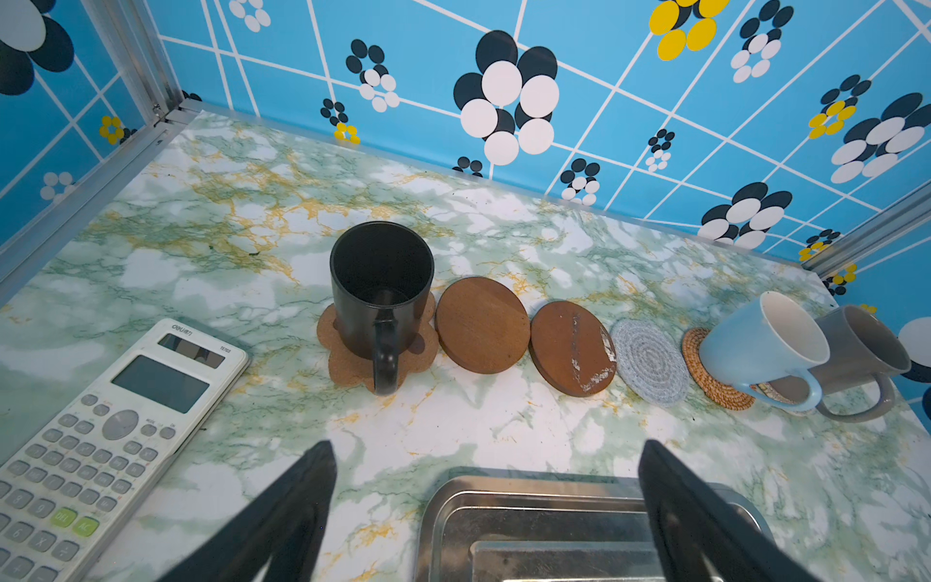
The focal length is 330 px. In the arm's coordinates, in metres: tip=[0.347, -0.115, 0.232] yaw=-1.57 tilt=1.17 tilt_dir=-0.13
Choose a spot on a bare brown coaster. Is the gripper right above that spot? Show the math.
Bare brown coaster: pixel (483, 322)
Going straight down, the gripper lands at: (401, 520)
Error right in the image: about 0.063 m
Error up in the image: about 0.169 m
Image right, in the arm's axes = (cos(yaw), sin(yaw)) = (cos(-1.57), sin(-1.57)) = (0.001, -1.000)
Image up, in the arm's axes = (-sin(yaw), cos(yaw)) = (1.000, 0.001)
Move = error right * image right + error up * image up = 0.063 * (0.001, -1.000) + 0.169 * (1.000, 0.001) = (0.169, -0.063) m
New position = tip + move = (0.347, -0.115) + (0.169, -0.063) = (0.516, -0.178) m
Length of the move = sqrt(0.169^2 + (-0.063)^2) = 0.180 m
Lined up (within 0.02 m)? 0.180 >= 0.02, so no
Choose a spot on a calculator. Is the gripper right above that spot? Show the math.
Calculator: pixel (98, 445)
Going straight down, the gripper lands at: (401, 520)
Error right in the image: about -0.208 m
Error up in the image: about 0.036 m
Image right, in the arm's axes = (cos(yaw), sin(yaw)) = (cos(-1.57), sin(-1.57)) = (0.001, -1.000)
Image up, in the arm's axes = (-sin(yaw), cos(yaw)) = (1.000, 0.001)
Move = error right * image right + error up * image up = -0.208 * (0.001, -1.000) + 0.036 * (1.000, 0.001) = (0.036, 0.208) m
New position = tip + move = (0.347, -0.115) + (0.036, 0.208) = (0.383, 0.093) m
Length of the move = sqrt(0.036^2 + 0.208^2) = 0.211 m
Lined up (within 0.02 m)? 0.211 >= 0.02, so no
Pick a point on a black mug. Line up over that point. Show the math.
Black mug: pixel (379, 257)
Going straight down, the gripper lands at: (401, 520)
Error right in the image: about -0.055 m
Error up in the image: about 0.182 m
Image right, in the arm's axes = (cos(yaw), sin(yaw)) = (cos(-1.57), sin(-1.57)) = (0.001, -1.000)
Image up, in the arm's axes = (-sin(yaw), cos(yaw)) = (1.000, 0.001)
Move = error right * image right + error up * image up = -0.055 * (0.001, -1.000) + 0.182 * (1.000, 0.001) = (0.182, 0.055) m
New position = tip + move = (0.347, -0.115) + (0.182, 0.055) = (0.529, -0.060) m
Length of the move = sqrt(0.182^2 + 0.055^2) = 0.190 m
Lined up before the move (within 0.02 m)? 0.190 >= 0.02, so no
